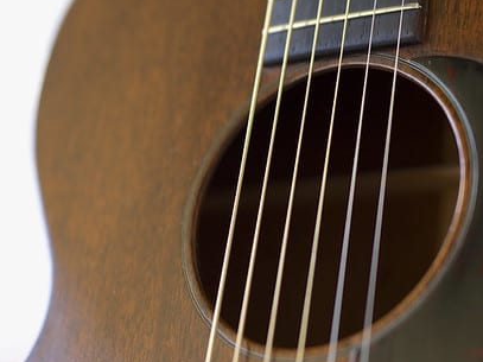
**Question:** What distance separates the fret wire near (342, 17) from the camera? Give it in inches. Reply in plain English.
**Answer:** 18.1 inches.

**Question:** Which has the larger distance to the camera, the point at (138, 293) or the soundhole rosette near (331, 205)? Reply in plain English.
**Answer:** I'd go with the soundhole rosette near (331, 205).

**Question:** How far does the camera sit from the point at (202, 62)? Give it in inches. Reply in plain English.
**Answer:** The point at (202, 62) sits about 19.0 inches away.

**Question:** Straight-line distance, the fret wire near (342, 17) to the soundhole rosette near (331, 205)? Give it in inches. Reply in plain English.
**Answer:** Somewhere around 3.9 inches.

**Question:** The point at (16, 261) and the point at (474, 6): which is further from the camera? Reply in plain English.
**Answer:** The point at (16, 261), it's more distant.

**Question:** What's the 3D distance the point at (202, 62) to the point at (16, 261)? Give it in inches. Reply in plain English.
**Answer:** About 8.5 inches.

